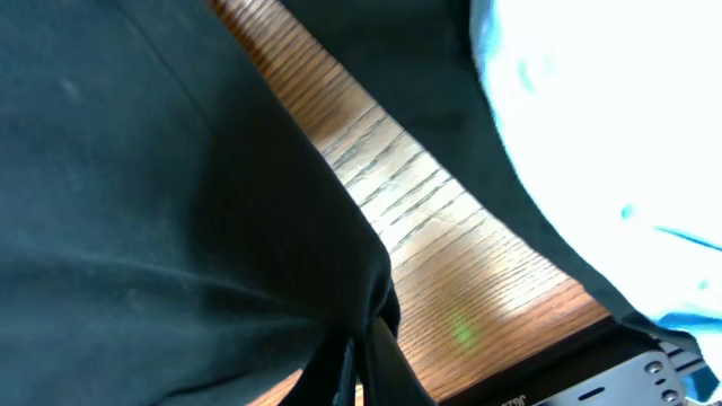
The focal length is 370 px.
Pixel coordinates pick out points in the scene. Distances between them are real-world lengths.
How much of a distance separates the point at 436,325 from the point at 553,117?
130 millimetres

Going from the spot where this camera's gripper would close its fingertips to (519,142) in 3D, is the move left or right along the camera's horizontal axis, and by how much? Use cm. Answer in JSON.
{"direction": "right", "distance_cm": 6.4}

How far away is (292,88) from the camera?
0.443ft

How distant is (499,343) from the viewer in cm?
22.5

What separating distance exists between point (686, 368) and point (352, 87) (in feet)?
0.81

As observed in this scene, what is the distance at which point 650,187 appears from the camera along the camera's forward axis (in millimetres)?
155

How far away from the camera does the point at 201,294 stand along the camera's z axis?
17.1 cm

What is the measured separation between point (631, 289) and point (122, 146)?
243 mm

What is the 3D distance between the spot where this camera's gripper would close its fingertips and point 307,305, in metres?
0.08

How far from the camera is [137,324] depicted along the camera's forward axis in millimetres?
179

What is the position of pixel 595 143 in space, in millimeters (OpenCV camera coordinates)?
(94, -23, 144)

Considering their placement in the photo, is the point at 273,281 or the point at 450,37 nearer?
the point at 450,37

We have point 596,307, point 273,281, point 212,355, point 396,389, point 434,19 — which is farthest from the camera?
point 596,307

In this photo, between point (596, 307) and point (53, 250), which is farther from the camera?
point (596, 307)

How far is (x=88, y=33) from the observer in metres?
0.12

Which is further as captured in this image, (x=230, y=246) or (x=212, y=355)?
(x=212, y=355)

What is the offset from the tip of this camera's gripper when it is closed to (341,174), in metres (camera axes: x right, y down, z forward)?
(-0.007, -0.046, 0.060)

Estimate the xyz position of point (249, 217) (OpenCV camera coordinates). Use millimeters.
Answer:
(-46, 7, 155)

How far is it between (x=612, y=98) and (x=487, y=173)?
5.2cm

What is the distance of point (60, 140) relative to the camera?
5.29 inches

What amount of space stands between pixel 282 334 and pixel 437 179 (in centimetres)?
10.4

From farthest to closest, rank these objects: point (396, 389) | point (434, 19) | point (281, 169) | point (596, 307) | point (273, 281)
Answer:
point (596, 307) → point (273, 281) → point (281, 169) → point (434, 19) → point (396, 389)

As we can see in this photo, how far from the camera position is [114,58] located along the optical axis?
12.3cm

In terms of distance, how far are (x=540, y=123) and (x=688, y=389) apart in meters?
0.20

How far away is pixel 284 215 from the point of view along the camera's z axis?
0.15 metres

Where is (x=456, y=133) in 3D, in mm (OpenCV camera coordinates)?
(40, -27, 148)

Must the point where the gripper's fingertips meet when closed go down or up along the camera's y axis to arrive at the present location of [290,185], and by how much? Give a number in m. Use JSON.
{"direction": "up", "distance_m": 0.041}
